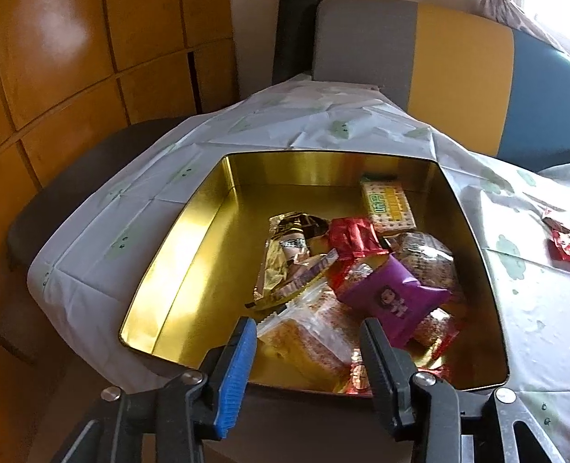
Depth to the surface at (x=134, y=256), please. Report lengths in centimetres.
30.6
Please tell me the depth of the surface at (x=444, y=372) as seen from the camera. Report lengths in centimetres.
16.9
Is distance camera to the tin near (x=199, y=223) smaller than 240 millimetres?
No.
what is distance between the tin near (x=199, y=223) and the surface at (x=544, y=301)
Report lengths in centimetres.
39.9
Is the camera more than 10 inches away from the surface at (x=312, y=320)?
No.
